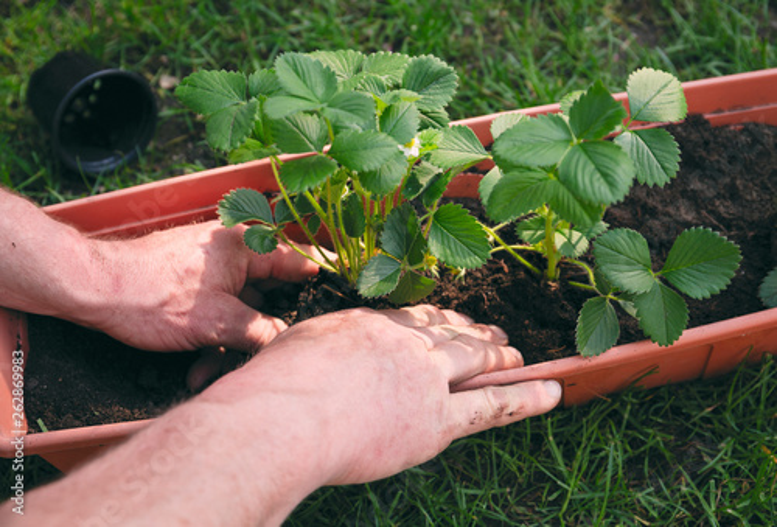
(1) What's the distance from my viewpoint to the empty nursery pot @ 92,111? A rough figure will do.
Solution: I'd estimate 0.80 metres.
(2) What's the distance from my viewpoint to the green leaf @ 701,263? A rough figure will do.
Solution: I'd estimate 0.58 metres.
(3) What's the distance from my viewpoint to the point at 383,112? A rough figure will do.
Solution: I'd estimate 0.54 metres.
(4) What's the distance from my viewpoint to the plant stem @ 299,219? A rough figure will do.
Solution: I'd estimate 0.59 metres.
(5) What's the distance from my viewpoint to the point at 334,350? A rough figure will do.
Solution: I'd estimate 0.55 metres.
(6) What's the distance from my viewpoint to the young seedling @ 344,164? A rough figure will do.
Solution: I'd estimate 0.52 metres.
